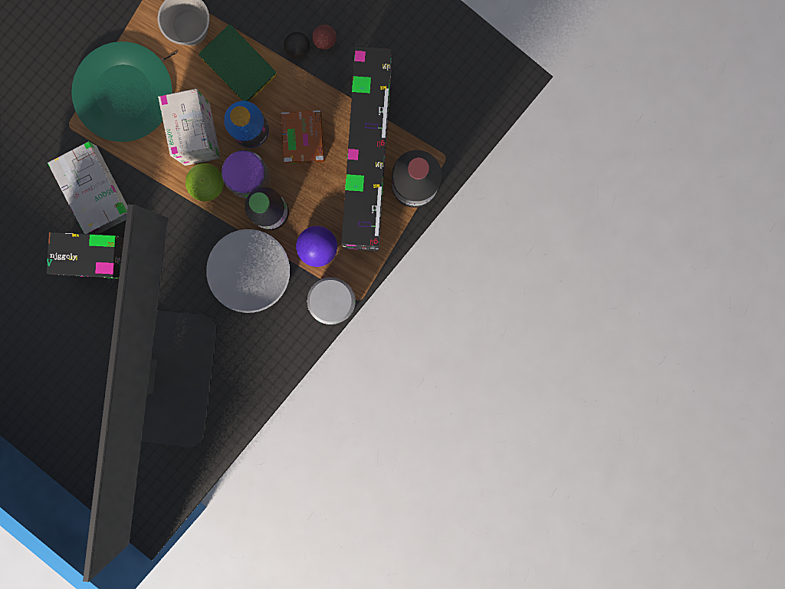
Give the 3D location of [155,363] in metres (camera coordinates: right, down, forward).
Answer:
(-0.386, 0.113, 2.426)

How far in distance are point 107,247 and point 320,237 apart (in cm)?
33.7

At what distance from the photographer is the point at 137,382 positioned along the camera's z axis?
220.6 cm

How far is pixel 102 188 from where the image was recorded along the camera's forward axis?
7.818ft

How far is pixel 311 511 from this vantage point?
10.302ft

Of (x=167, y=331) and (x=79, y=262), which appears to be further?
(x=167, y=331)

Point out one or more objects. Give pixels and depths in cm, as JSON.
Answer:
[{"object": "box", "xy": [189, 127], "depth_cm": 228.2}, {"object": "sponge", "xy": [238, 64], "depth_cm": 242.5}]

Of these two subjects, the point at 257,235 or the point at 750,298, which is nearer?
the point at 257,235

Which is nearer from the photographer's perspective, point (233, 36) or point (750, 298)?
point (233, 36)

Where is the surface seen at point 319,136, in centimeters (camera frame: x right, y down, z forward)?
(-11.9, -25.6, 242.3)

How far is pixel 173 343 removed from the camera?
244.1 cm

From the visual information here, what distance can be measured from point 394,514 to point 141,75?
1.16 m

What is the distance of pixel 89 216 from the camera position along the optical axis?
2382mm

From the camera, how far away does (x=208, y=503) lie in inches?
123.58

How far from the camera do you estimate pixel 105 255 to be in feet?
7.50

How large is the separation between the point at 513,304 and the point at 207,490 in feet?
3.09

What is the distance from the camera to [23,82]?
8.045 feet

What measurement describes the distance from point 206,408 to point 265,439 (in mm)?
709
